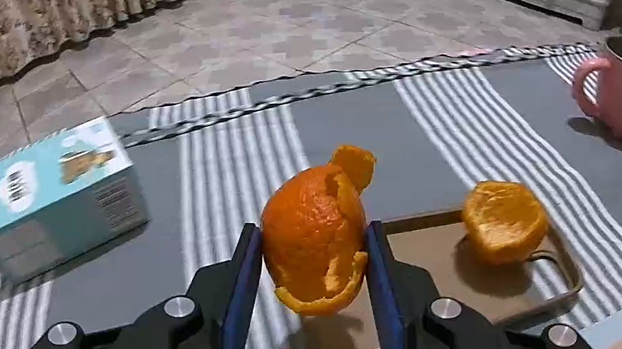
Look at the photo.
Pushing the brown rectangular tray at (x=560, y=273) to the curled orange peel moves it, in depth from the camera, closer
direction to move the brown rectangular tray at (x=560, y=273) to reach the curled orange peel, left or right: left
